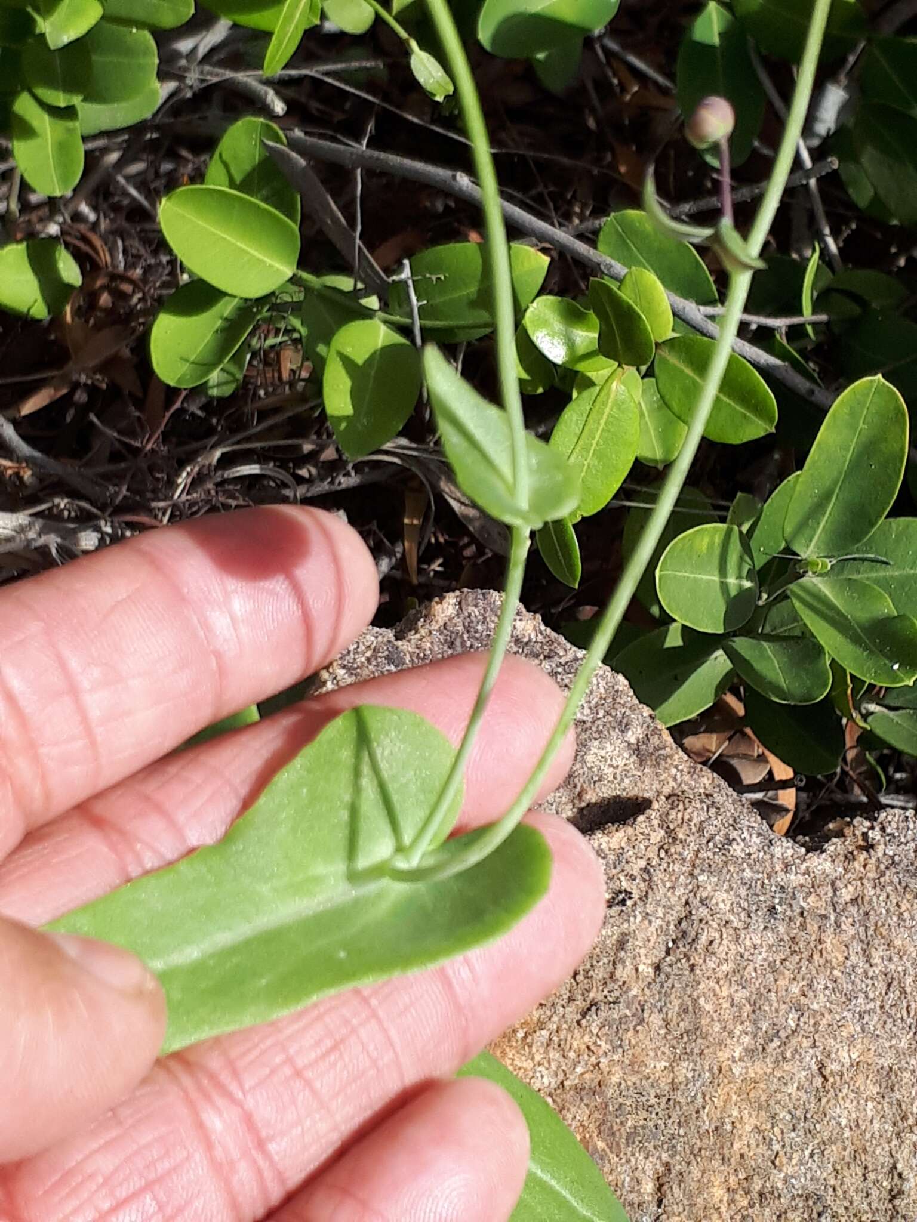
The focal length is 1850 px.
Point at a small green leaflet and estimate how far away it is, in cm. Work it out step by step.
Location: (316, 885)
Opposite edges: (55, 929), (525, 826)
Span in the image = √((525 − 55)² + (929 − 826)²) = 481 px
Physical span ≈ 4.8 cm
Distance = focal length × physical span ÷ span in the image = 1850 × 4.8 ÷ 481 = 18.5 cm
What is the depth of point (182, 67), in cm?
21.8
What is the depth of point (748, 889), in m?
0.20
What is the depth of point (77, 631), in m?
0.20
